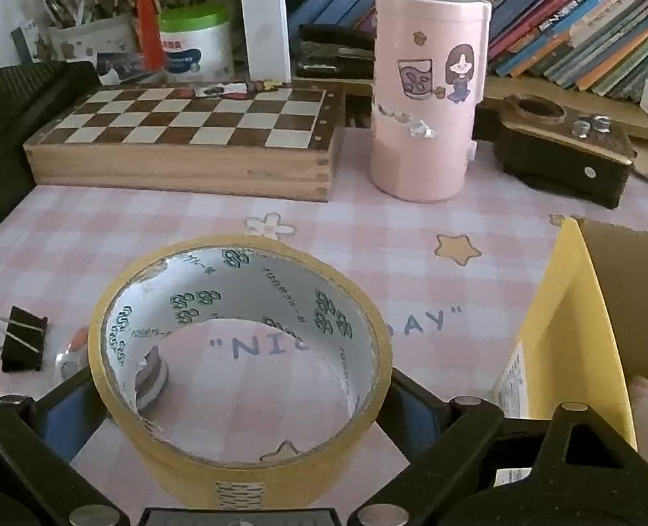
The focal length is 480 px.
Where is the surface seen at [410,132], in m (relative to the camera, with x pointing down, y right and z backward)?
(-0.095, 0.066, -0.353)

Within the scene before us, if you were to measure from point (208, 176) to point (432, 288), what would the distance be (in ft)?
0.637

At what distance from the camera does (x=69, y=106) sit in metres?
0.449

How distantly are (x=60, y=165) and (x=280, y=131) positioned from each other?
204 millimetres

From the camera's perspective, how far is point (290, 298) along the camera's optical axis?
0.153 metres

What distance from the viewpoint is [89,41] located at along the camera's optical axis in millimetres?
587

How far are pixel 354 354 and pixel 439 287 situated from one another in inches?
7.58

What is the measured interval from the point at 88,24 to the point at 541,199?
0.608 m

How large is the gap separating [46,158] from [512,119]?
42.2 centimetres

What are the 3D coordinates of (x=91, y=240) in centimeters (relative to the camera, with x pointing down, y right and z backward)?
(-1.7, -17.7, -34.7)

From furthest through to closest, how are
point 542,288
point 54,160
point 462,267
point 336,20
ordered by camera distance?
point 336,20 → point 54,160 → point 462,267 → point 542,288

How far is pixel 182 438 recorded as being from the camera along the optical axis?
0.230 meters

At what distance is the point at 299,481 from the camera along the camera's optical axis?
0.103 meters

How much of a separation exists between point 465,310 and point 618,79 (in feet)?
1.353

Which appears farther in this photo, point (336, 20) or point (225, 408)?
point (336, 20)

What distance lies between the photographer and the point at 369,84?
0.486 meters

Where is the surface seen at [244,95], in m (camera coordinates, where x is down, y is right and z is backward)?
(-0.158, -0.072, -0.440)

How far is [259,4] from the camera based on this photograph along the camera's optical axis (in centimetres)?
42.1

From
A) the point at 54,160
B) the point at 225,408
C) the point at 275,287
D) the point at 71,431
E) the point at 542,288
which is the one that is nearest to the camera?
the point at 71,431

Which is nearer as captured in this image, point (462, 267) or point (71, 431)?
point (71, 431)

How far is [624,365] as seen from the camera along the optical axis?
0.722 feet

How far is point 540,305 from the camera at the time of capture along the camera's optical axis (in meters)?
0.201

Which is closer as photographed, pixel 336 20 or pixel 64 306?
pixel 64 306
